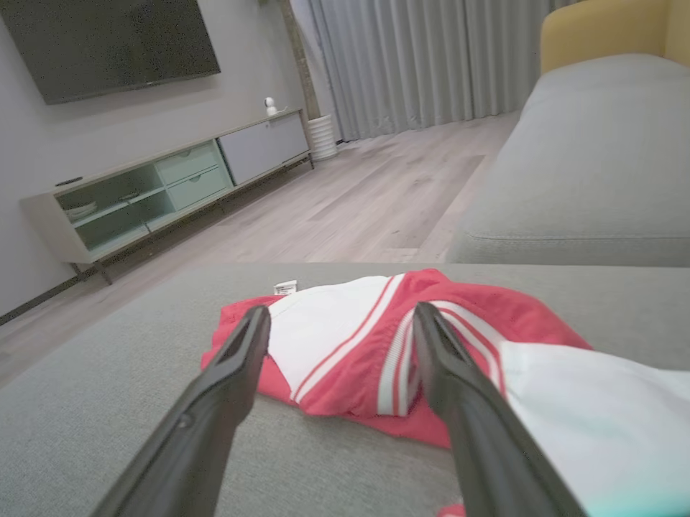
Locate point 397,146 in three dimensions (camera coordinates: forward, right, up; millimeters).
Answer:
(3118, 449, 954)

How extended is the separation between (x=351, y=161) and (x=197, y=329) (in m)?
2.833

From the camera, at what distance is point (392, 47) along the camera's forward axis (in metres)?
3.450

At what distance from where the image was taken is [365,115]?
387.0cm

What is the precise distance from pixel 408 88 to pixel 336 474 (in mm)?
3841

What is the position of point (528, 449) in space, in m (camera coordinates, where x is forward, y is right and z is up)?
(0.061, 0.033, -0.034)

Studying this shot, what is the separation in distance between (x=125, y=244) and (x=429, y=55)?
300.2 centimetres

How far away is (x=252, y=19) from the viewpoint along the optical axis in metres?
2.970

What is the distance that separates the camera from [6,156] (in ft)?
5.461

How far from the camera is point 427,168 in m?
2.231

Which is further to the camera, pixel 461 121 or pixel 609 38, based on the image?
pixel 461 121

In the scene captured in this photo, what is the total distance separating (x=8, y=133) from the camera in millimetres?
1671

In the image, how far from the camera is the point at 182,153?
2079 millimetres

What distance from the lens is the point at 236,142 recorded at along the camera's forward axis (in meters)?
2.401

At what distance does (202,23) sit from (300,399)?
299.2 centimetres

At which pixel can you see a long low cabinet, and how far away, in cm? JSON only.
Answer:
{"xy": [163, 186], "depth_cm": 199.5}

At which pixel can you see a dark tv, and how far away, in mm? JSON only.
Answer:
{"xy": [107, 42], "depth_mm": 1983}

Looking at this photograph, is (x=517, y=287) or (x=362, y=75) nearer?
(x=517, y=287)

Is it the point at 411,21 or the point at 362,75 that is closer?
the point at 411,21
